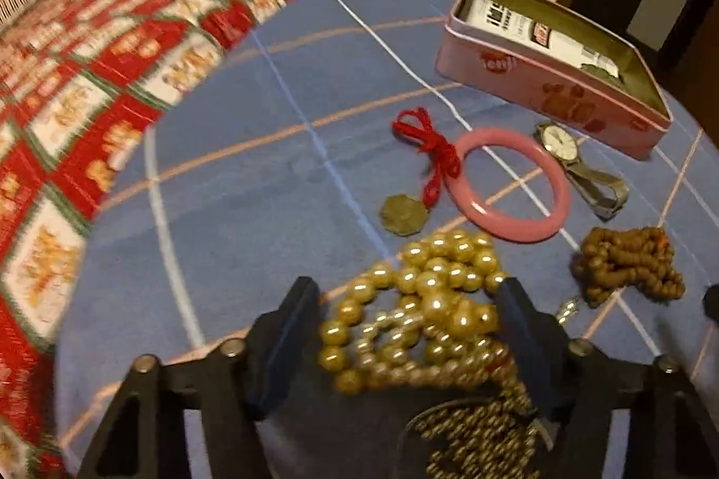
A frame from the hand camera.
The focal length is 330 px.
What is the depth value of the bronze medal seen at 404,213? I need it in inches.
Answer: Approximately 6.2 inches.
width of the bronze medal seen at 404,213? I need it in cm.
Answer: Approximately 2.3 centimeters.
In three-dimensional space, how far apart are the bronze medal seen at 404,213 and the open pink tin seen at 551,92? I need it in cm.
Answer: Straight line: 14.6 centimeters.
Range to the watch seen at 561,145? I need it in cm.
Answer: It's roughly 19.7 centimeters from the lens.
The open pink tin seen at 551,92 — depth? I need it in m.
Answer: About 0.210 meters.
